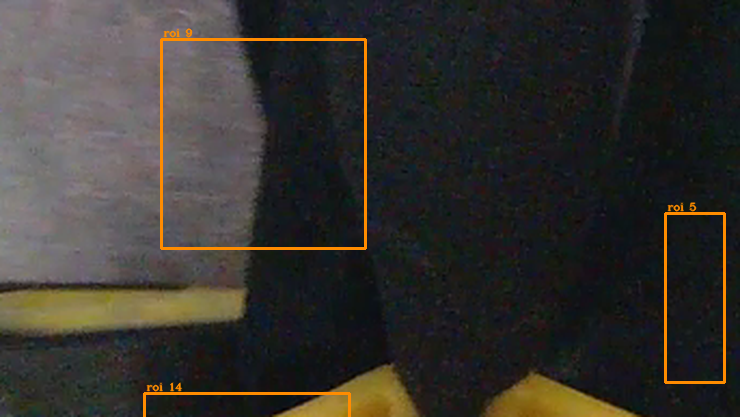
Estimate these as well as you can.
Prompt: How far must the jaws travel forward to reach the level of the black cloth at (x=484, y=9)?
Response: about 2.0 centimeters

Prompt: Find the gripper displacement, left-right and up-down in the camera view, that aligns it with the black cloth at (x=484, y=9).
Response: right by 0.2 centimeters, up by 3.9 centimeters

